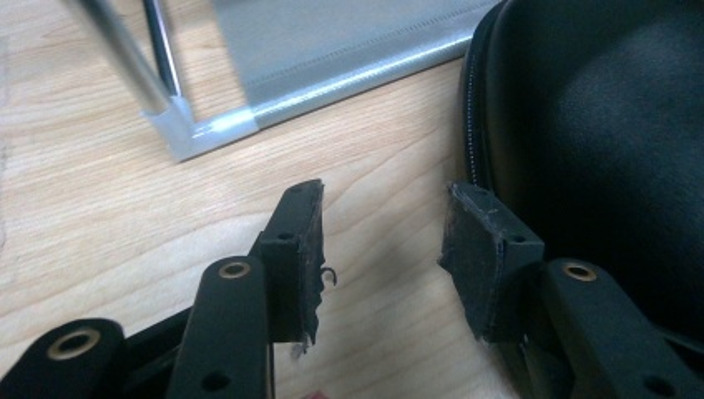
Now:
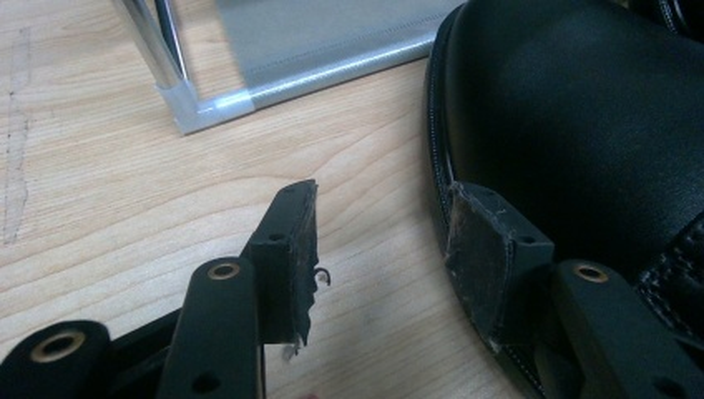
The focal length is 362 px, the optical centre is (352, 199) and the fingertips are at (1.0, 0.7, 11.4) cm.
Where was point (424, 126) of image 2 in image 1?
[458, 137]
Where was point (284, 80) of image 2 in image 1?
[291, 95]
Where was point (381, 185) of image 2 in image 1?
[408, 221]
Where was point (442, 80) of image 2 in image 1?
[482, 84]
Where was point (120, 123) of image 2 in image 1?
[108, 149]
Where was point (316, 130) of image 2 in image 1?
[330, 153]
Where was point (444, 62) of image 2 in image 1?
[484, 64]
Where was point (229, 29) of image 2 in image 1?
[228, 32]
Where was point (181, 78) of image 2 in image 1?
[171, 100]
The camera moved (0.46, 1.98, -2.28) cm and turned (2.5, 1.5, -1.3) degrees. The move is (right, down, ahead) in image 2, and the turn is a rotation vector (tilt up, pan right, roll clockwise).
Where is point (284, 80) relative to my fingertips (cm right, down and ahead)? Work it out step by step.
In image 1: (291, 95)
Lens distortion: small
With the camera's turn undone = (291, 95) rotated by (-2.5, -1.5, 1.3) degrees = (284, 110)
Shift in y = 110 - 80 = 30 px
Pixels from centre = 110 - 199 = -89 px
Depth = (focal length · move down - pixels from centre · move ahead) / shift = (362 · 1.98 - (-89) · (-2.28)) / 30 = (716.76 - 202.92) / 30 = 513.84 / 30 = 17.1 cm
Right of the camera = (x - centre x) · depth / focal length = (284 - 352) · 17.1 / 362 = -3.2 cm
Down from the camera = (y - centre y) · depth / focal length = (80 - 199) · 17.1 / 362 = -5.6 cm
From the fingertips = (right, down, depth) - fingertips = (-3.2, -5.6, 17.1) - (1.0, 0.7, 11.4) = (-4.2, -6.3, 5.7) cm
Would closing now pinch that exact spot? no
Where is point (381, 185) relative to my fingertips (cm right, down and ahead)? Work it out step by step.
In image 1: (408, 221)
Lens distortion: small
With the camera's turn undone = (408, 221) rotated by (-2.5, -1.5, 1.3) degrees = (398, 238)
Shift in y = 238 - 185 = 53 px
Pixels from centre = 238 - 199 = 39 px
Depth = (focal length · move down - pixels from centre · move ahead) / shift = (362 · 1.98 - 39 · (-2.28)) / 53 = (716.76 - (-88.92)) / 53 = 805.68 / 53 = 15.2 cm
Right of the camera = (x - centre x) · depth / focal length = (381 - 352) · 15.2 / 362 = 1.2 cm
Down from the camera = (y - centre y) · depth / focal length = (185 - 199) · 15.2 / 362 = -0.6 cm
From the fingertips = (right, down, depth) - fingertips = (1.2, -0.6, 15.2) - (1.0, 0.7, 11.4) = (0.2, -1.3, 3.8) cm
Would closing now pinch that exact spot? no
